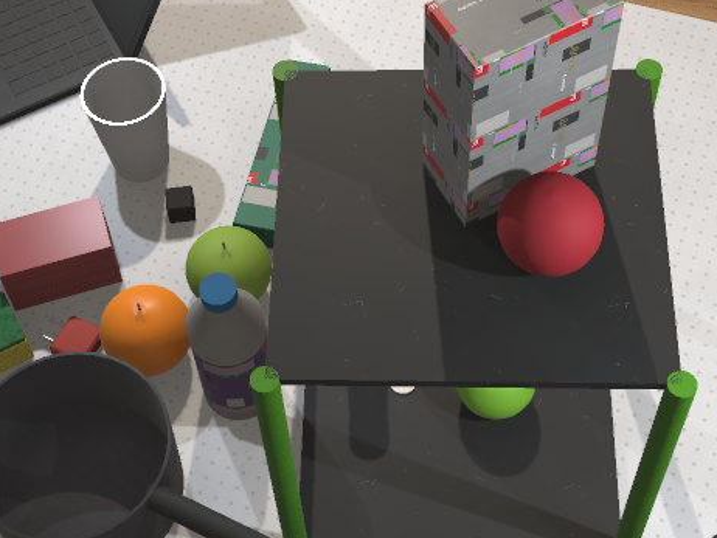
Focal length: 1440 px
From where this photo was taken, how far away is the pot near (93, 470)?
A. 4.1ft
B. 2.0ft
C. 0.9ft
A
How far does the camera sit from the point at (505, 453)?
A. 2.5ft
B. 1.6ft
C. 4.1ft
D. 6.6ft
C
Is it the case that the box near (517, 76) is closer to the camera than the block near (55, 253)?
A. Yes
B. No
A
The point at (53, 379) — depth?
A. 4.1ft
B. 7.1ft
A
